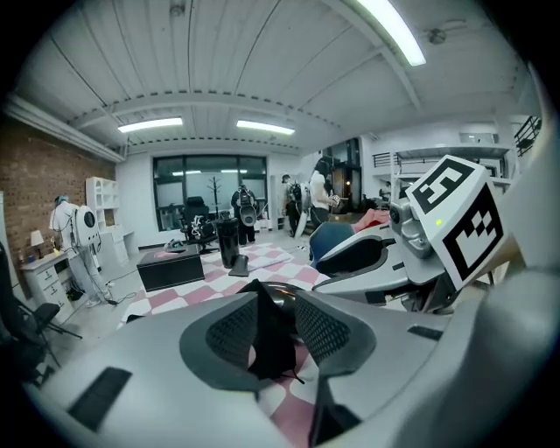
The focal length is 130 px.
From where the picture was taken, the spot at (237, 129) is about nine feet away.
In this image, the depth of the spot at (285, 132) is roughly eight feet.
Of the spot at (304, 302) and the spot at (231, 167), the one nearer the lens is the spot at (304, 302).
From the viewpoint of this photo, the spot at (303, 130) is ten feet away.
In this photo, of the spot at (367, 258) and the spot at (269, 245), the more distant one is the spot at (269, 245).
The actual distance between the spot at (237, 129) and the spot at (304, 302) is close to twelve feet.
